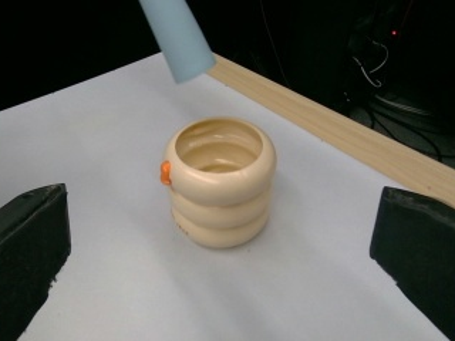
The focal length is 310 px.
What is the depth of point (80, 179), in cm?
40.1
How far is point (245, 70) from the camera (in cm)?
61.7
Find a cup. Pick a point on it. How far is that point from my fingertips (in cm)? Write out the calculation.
Where the fingertips would meet: pixel (213, 188), depth ~ 11.2 cm
Cup: pixel (222, 179), depth ~ 24.7 cm
Ahead = object depth - fingertip depth = 24.7 - 11.2 = 13.5 cm
Right of the fingertips ~ 1.8 cm
Down from the fingertips ~ 0.1 cm
Straight-line distance = sqrt(ahead**2 + right**2 + down**2) = sqrt(13.5**2 + 1.8**2 + 0.1**2) = 13.6 cm
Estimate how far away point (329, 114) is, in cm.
48.9
